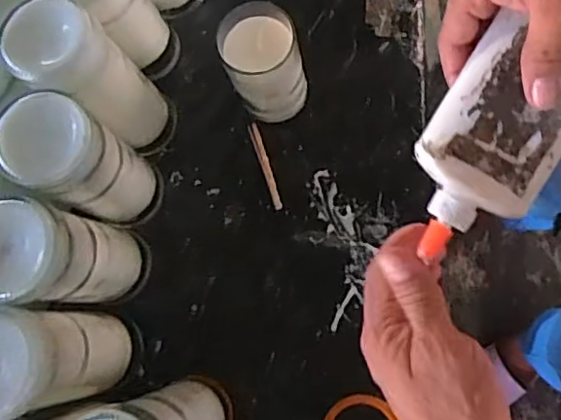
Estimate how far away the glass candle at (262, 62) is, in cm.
55.5
